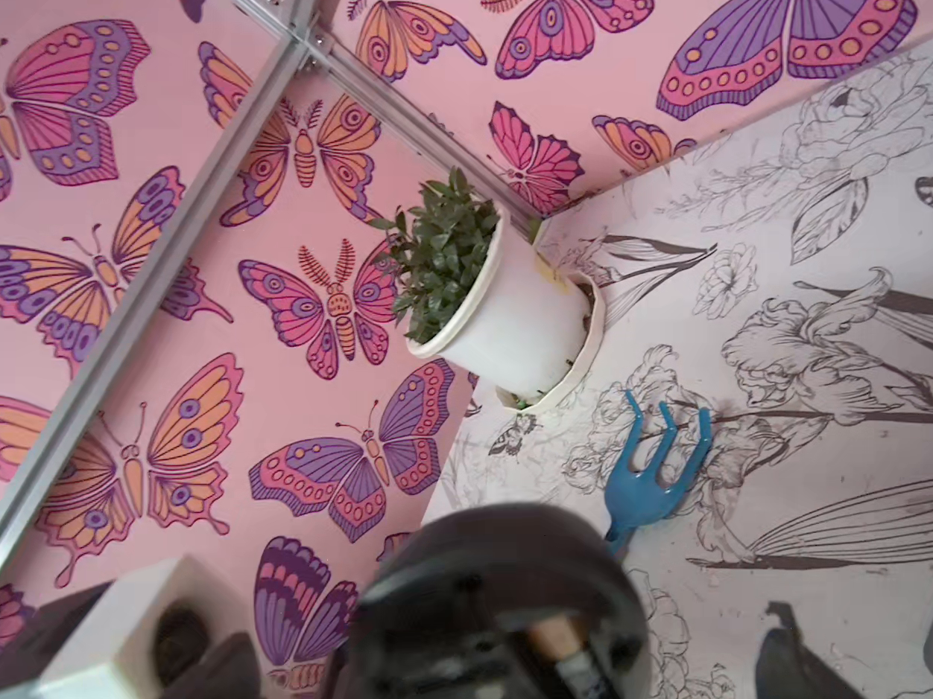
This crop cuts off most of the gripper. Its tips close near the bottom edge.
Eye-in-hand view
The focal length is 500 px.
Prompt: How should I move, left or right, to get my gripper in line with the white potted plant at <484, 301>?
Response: left

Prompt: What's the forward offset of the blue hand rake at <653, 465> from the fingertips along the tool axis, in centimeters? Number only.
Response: 25.0

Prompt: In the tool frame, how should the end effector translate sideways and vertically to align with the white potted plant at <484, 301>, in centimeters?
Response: 2.1 to the left; 5.7 down

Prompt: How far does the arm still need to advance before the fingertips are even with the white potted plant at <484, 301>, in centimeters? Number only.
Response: 36.9

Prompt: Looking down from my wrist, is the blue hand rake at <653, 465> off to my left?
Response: no

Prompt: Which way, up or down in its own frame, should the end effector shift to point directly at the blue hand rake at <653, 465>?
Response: down

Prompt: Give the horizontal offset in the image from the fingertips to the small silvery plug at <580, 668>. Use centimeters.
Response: 1.4 to the right

